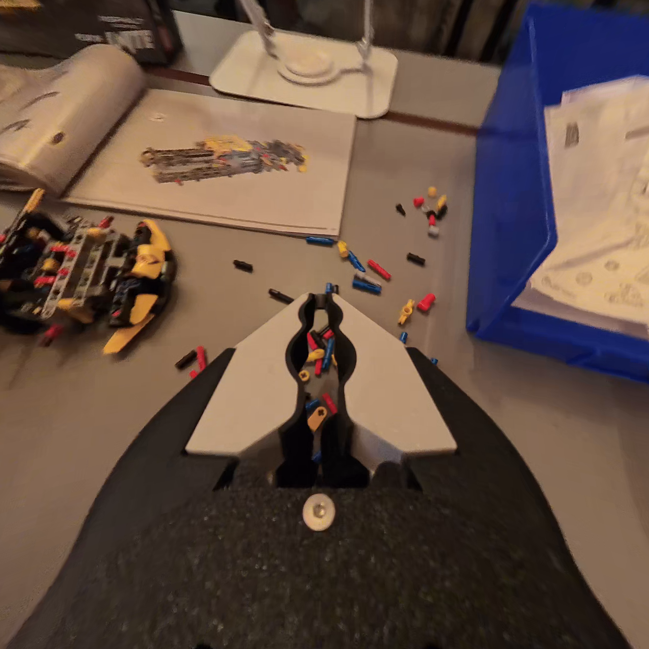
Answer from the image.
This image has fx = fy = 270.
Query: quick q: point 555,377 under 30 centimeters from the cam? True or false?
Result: true
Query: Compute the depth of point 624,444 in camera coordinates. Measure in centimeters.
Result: 18.6
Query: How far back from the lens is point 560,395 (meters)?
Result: 0.198
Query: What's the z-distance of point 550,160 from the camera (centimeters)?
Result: 16.8
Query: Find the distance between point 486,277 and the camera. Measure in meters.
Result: 0.192
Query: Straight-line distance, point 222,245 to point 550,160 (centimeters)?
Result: 24.3
